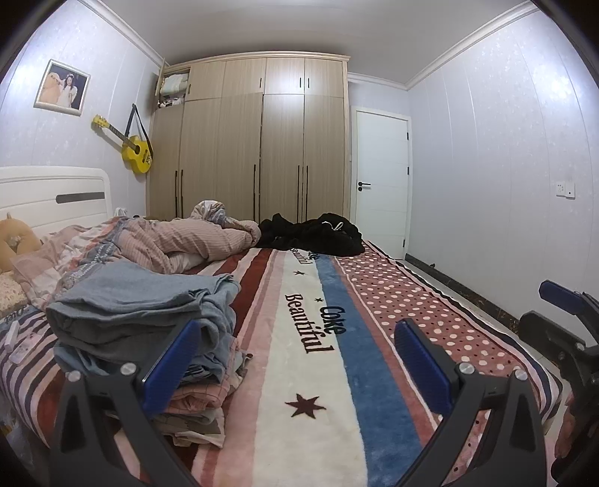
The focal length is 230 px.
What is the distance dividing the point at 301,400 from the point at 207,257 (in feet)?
2.75

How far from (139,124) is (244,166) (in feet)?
4.25

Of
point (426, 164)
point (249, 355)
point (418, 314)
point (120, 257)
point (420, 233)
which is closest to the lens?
point (249, 355)

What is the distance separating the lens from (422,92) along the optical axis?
210.0 cm

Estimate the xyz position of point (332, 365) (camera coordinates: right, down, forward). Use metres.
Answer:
(0.063, 0.204, 0.377)

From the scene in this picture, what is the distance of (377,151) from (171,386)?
3133 mm

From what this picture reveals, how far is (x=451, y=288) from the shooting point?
195.7 centimetres

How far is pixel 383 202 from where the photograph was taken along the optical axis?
111.54 inches

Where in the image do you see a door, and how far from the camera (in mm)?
(382,187), 2784 mm

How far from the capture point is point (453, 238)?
6.490 feet

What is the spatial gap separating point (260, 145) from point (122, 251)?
1.76 m

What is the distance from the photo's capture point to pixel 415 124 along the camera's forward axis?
2.44m

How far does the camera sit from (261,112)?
1954 millimetres

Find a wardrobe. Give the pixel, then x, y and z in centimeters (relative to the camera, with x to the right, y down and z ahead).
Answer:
[262,150], at (-33.8, -98.7, 205.0)

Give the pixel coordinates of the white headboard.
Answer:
(52, 199)

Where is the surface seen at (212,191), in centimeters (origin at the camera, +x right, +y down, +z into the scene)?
(-84.2, -59.8, 210.8)

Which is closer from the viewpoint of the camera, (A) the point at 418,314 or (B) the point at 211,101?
(A) the point at 418,314

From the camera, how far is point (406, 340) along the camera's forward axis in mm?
95

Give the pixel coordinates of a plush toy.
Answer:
(15, 236)

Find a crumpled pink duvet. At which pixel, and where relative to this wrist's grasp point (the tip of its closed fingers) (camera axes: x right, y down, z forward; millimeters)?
[180, 244], offset (-479, -70, 721)

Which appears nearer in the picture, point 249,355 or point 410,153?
point 249,355

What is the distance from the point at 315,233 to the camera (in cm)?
118.0
